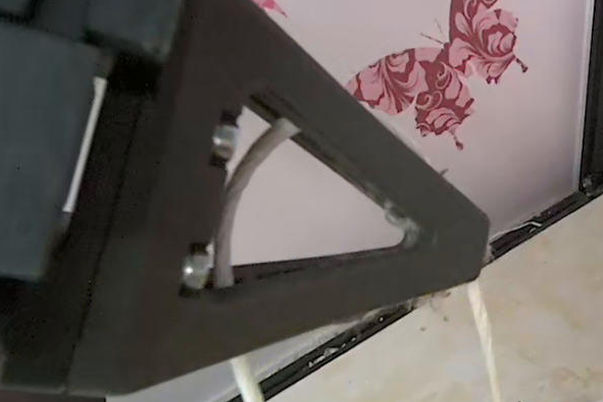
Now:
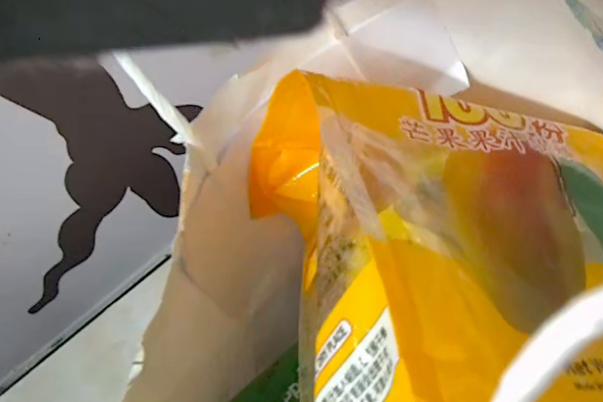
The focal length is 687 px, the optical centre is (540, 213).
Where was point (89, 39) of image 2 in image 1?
moved
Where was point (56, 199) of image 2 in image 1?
out of view
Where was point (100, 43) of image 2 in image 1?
moved
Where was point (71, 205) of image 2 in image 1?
out of view
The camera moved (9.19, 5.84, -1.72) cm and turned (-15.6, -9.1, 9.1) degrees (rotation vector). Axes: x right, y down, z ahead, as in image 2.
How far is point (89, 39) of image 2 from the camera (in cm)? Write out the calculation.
Same point in image 1: it moved, so can't triangulate
Estimated depth ≈ 8.2 cm
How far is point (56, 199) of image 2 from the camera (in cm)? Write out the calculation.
Same point in image 1: out of view, so can't triangulate
Estimated depth ≈ 53.0 cm
